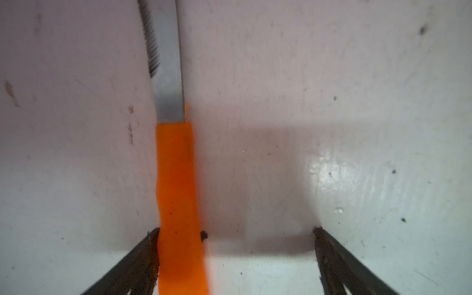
I need to point straight at the lone orange-handled sickle at pixel column 176, row 178. How much left/right, how much up/down?
2.9 cm to the left, then 3.8 cm up
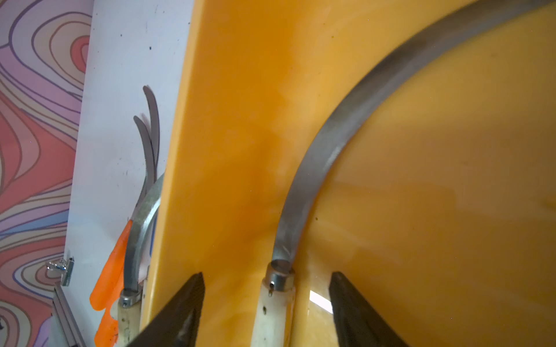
I need to point straight at the wooden-handled sickle at pixel column 316, row 156. How much left/right, how much up/down?
2.3 cm to the right, then 5.1 cm up
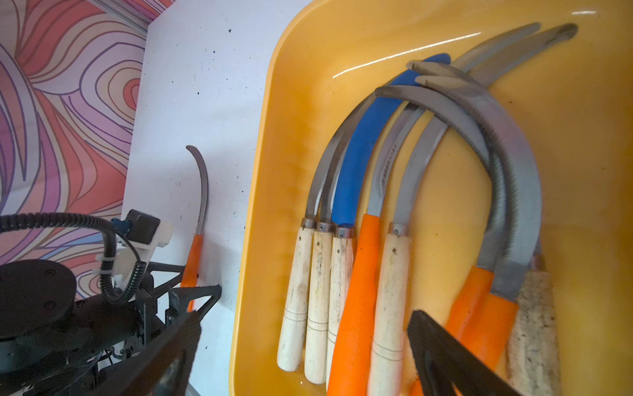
I need to point straight at the shallow yellow plastic tray at pixel column 285, row 144. How much left/right, how much up/down?
2.4 cm to the left, then 3.3 cm up
